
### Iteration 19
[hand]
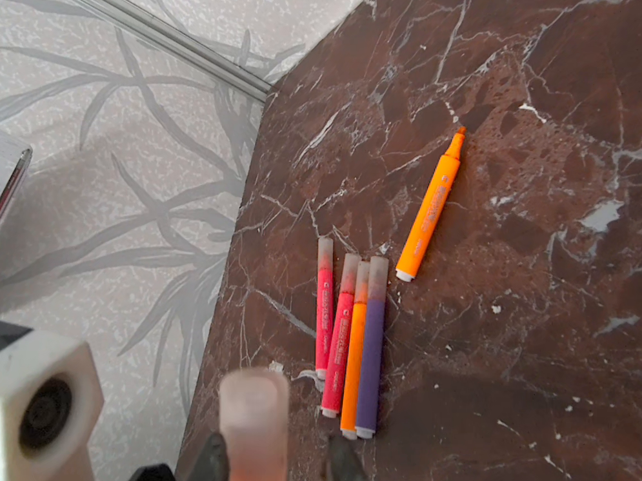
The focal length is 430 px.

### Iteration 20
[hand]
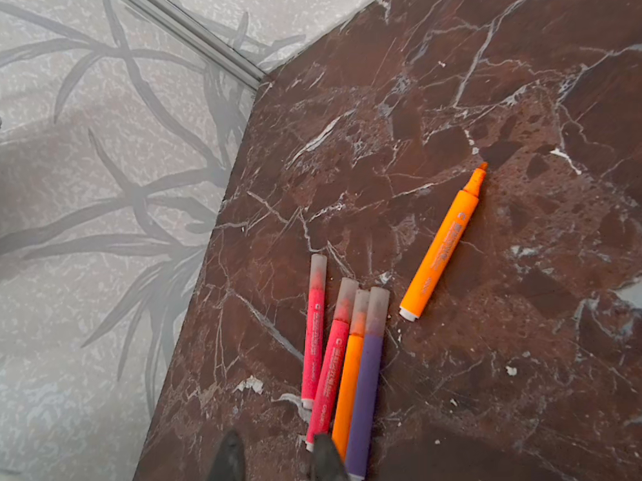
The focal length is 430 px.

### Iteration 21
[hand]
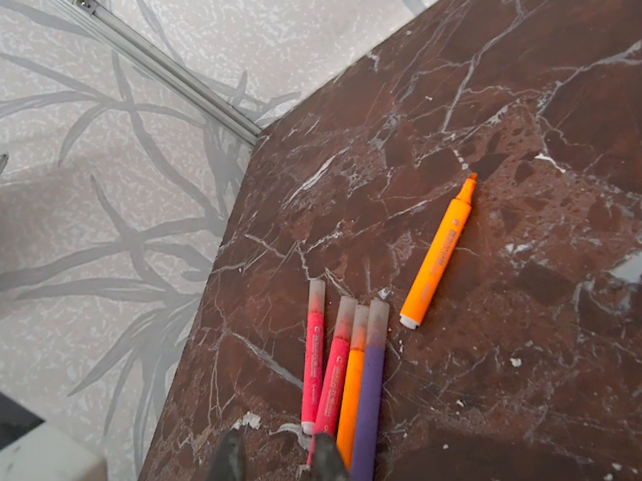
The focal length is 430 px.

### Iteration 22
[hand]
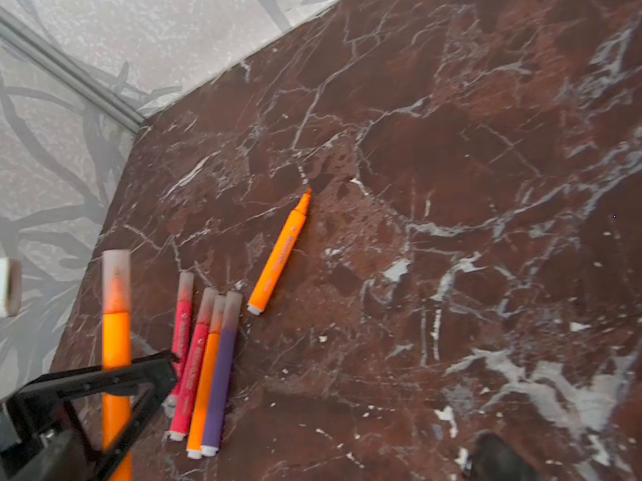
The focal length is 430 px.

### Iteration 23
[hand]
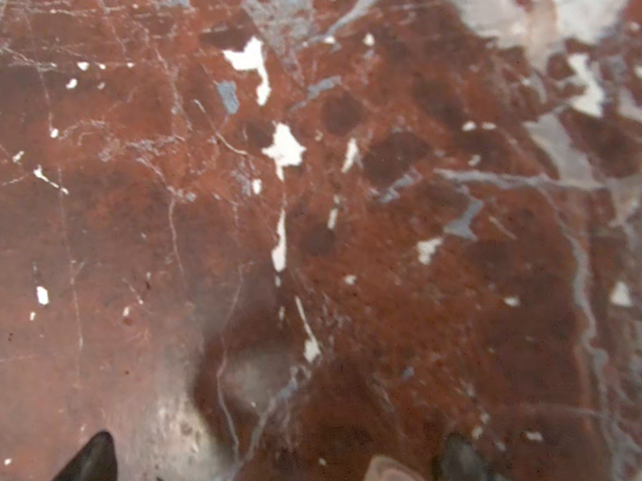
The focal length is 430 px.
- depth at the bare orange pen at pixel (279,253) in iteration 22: 41.0 cm
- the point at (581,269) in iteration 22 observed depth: 27.5 cm
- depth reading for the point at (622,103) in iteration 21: 29.9 cm
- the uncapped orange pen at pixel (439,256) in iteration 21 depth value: 34.0 cm
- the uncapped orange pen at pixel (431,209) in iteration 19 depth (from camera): 35.4 cm
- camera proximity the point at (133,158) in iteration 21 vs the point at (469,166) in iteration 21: the point at (469,166) in iteration 21
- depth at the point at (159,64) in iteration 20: 69.8 cm
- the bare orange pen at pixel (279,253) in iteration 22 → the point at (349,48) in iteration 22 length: 24.6 cm
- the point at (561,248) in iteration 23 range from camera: 9.8 cm
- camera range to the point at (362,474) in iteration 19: 8.4 cm
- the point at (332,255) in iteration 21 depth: 46.0 cm
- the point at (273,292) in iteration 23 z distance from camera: 10.9 cm
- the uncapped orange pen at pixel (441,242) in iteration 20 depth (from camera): 33.5 cm
